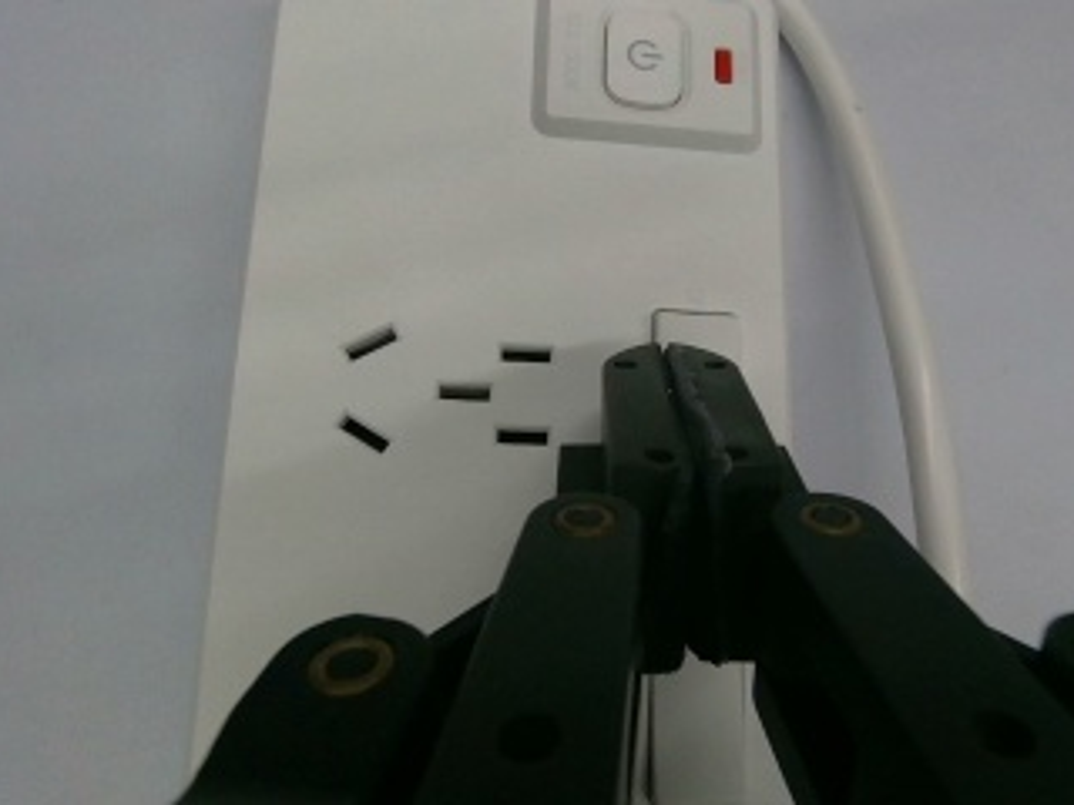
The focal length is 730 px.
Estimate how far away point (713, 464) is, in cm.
7.8
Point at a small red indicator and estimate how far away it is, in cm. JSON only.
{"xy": [726, 51], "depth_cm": 12.6}
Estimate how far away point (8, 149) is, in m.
0.132
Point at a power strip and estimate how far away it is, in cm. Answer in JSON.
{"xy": [518, 209], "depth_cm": 11.7}
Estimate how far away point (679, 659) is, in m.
0.084
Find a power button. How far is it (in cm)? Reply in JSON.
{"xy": [646, 35], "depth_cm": 12.3}
